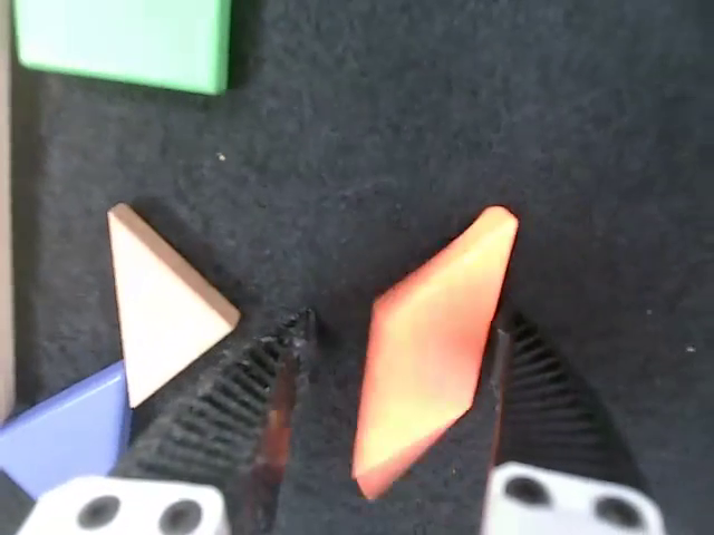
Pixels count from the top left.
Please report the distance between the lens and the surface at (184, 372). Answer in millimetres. Approximately 127 millimetres.
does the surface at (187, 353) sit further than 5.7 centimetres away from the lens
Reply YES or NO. YES
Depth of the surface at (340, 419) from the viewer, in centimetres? 13.4 centimetres.
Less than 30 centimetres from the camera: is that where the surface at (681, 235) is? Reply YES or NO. YES
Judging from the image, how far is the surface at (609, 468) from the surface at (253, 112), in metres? Around 0.091 metres.
